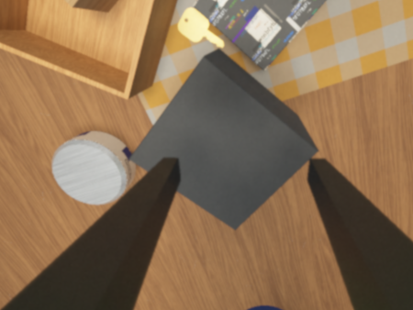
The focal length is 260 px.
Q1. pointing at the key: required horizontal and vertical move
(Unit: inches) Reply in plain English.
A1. 1.9 inches left and 2.5 inches up in the gripper's own frame.

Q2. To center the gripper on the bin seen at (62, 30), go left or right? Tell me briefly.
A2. left

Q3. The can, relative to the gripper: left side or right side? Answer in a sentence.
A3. That's left.

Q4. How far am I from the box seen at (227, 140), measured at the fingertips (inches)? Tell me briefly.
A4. 2.7 inches.

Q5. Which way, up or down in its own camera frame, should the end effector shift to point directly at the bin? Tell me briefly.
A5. Up, toward the bin.

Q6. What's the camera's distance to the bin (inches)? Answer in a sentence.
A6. Its depth is about 10.3 inches.

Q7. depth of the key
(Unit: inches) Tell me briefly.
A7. Somewhere near 10.1 inches.

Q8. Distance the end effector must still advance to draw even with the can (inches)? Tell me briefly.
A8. 5.1 inches.

